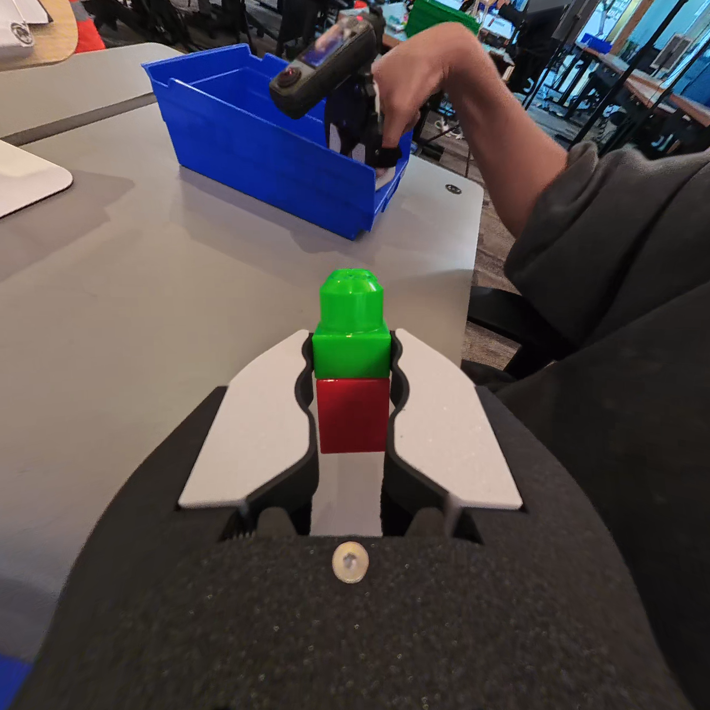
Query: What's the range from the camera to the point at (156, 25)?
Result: around 2.308 meters
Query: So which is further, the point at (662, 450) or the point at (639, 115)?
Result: the point at (639, 115)
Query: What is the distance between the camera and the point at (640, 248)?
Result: around 0.294 meters
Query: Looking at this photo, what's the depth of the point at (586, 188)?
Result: around 0.330 meters
